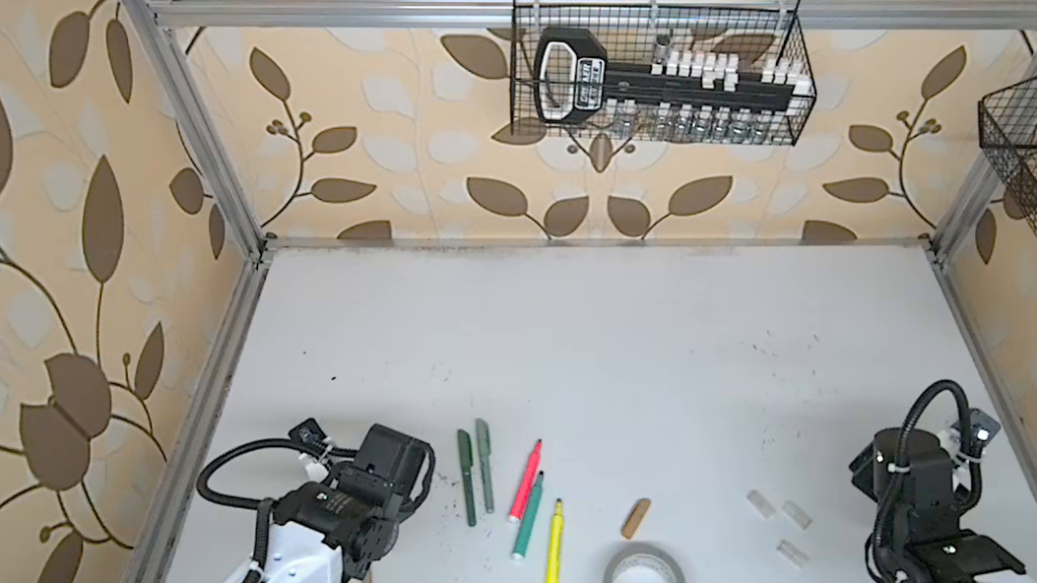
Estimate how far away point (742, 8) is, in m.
0.912
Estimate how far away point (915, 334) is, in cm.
110.9
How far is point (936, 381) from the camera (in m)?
0.656
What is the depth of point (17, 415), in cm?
74.1
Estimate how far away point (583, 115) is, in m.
0.893
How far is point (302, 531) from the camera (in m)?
0.573
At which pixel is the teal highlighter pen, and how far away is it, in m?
(536, 495), 0.938 m
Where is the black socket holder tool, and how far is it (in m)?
(575, 82), 0.852 m
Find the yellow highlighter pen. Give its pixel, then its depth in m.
(554, 550), 0.890 m
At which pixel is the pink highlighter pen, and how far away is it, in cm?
(519, 503), 92.4 cm
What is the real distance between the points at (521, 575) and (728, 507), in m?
0.275
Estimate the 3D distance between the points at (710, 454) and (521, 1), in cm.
64.1
